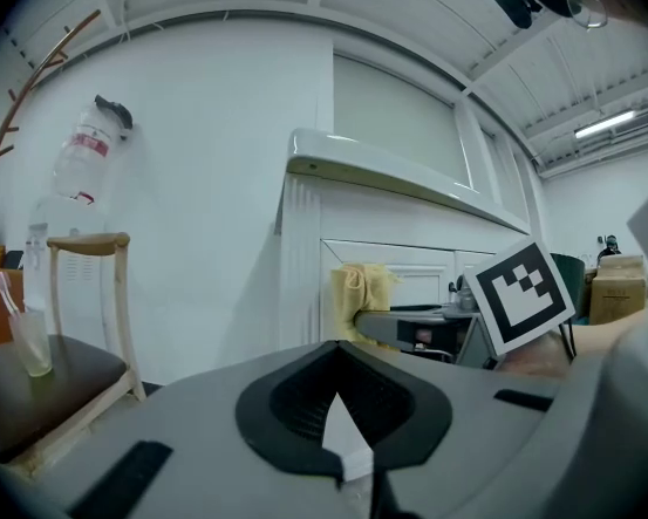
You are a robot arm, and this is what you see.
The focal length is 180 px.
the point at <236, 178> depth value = 674 millimeters.
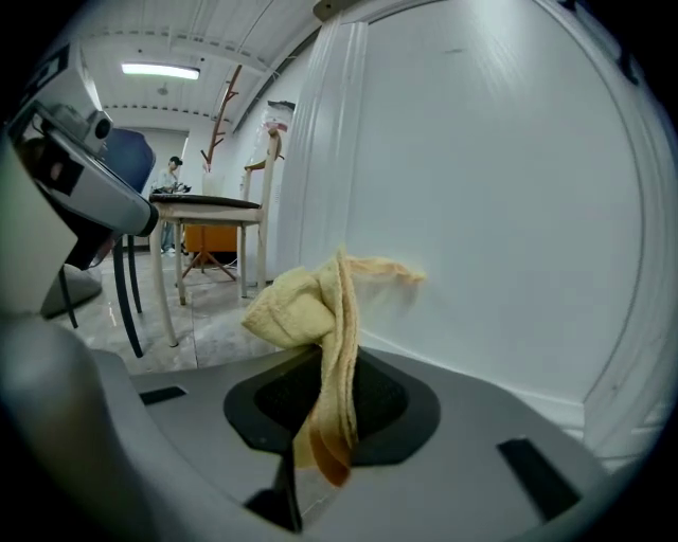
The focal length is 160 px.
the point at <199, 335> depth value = 419 millimeters.
